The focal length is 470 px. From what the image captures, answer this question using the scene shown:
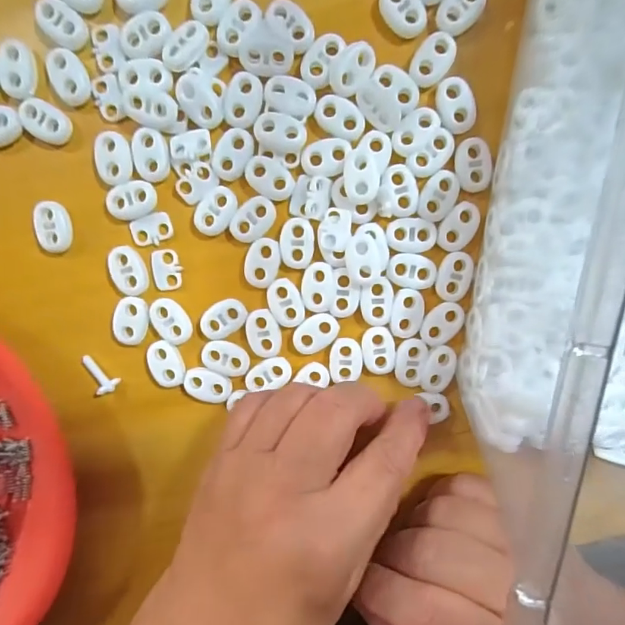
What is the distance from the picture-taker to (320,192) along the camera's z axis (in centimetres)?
21.2

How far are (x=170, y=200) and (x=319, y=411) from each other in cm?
11.8

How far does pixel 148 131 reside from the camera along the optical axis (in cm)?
21.2

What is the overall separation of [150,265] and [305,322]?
7.5 centimetres

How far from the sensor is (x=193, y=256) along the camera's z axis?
0.222 m

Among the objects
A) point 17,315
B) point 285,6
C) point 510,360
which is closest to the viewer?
point 510,360

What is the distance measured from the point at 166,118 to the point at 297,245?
0.076 metres

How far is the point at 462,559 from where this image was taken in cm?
18.0

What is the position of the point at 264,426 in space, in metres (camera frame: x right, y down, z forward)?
(-0.018, 0.044, 0.181)

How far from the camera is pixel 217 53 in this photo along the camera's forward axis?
21.2cm

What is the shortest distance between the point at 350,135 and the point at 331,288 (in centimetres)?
6.6

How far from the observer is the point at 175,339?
0.723 ft

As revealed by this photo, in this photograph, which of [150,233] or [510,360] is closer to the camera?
[510,360]

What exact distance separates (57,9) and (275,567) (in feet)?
0.775

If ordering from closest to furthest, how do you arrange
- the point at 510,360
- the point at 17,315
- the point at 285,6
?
the point at 510,360 → the point at 285,6 → the point at 17,315

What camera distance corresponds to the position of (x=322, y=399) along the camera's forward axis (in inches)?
6.92

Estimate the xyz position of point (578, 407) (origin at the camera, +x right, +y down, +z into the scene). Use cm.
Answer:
(10.6, 3.8, 18.0)

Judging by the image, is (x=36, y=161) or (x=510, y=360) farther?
(x=36, y=161)

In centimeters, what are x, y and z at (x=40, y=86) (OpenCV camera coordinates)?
(-11.6, -9.6, 21.7)

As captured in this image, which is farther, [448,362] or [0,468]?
[0,468]

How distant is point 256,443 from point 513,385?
0.333 ft

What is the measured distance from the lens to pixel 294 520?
0.158 metres

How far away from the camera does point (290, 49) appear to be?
0.205 metres
